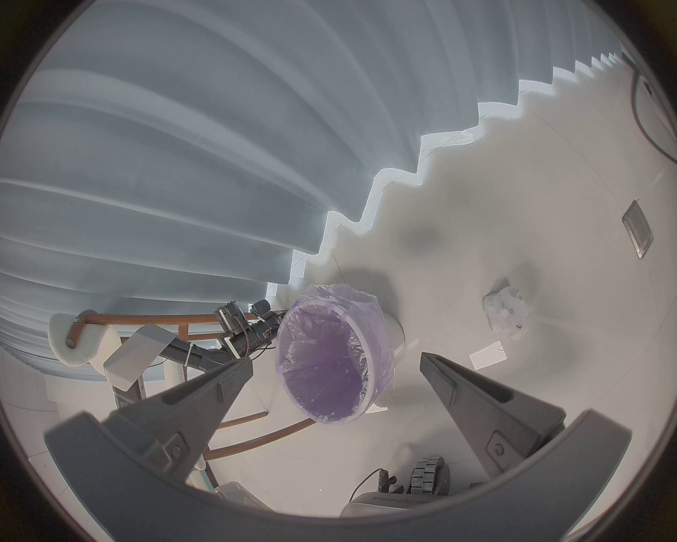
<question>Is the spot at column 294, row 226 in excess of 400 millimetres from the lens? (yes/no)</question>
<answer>Yes</answer>
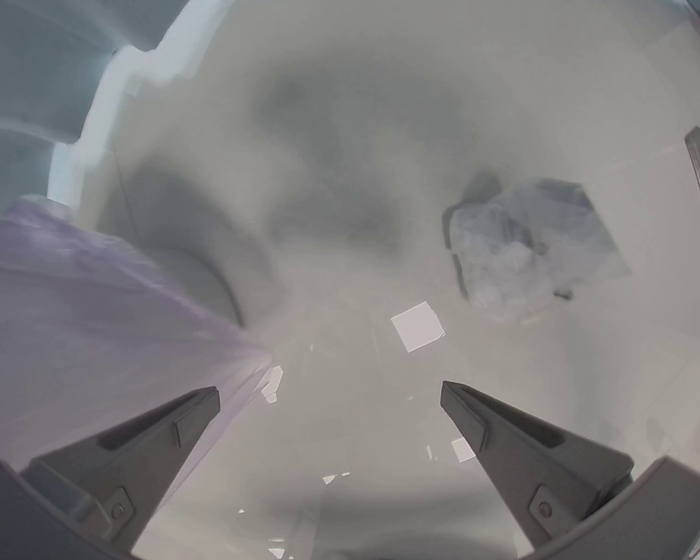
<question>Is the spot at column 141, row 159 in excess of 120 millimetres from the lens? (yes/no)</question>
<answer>Yes</answer>
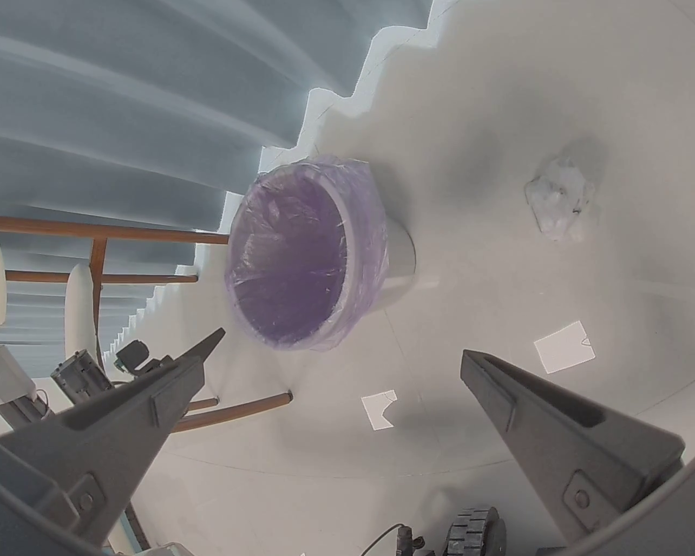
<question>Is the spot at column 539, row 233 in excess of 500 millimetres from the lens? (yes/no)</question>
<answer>No</answer>
